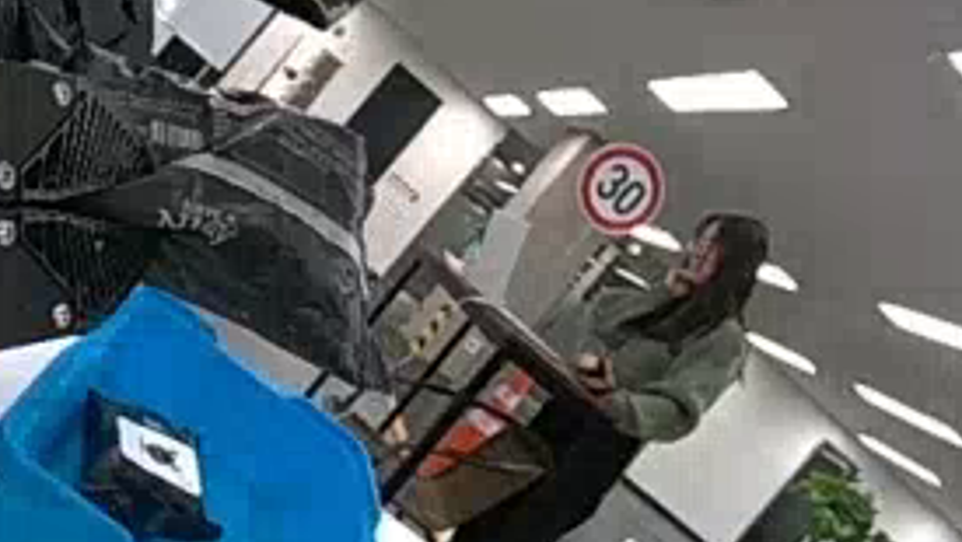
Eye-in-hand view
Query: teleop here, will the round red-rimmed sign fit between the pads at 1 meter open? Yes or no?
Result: yes
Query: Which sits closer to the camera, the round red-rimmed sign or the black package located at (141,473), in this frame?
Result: the black package
